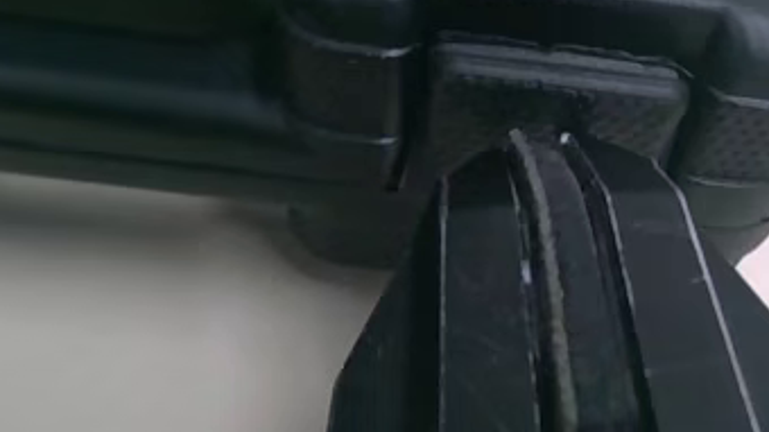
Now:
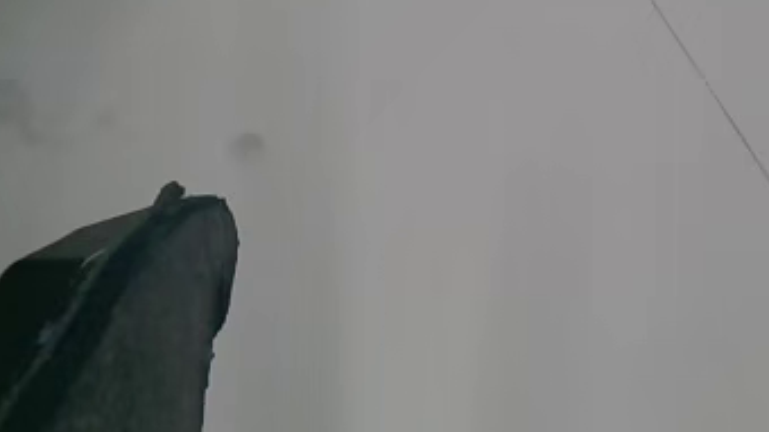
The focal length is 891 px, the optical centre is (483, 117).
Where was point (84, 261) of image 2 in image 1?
on the gripper
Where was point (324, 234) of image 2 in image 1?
out of view
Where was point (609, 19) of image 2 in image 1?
out of view
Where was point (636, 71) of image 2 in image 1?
out of view
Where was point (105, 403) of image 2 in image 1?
on the gripper
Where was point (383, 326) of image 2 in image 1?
out of view
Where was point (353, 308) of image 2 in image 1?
out of view
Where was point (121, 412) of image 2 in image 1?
on the gripper
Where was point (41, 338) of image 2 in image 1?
on the gripper
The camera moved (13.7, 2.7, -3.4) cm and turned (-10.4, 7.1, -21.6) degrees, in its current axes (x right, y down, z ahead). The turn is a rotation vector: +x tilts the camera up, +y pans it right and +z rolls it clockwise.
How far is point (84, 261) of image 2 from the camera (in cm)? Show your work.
In image 1: it moves with the camera, so can't triangulate
Estimated depth: about 7.2 cm
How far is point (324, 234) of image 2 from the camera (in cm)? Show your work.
In image 1: out of view, so can't triangulate
Estimated depth: about 19.9 cm
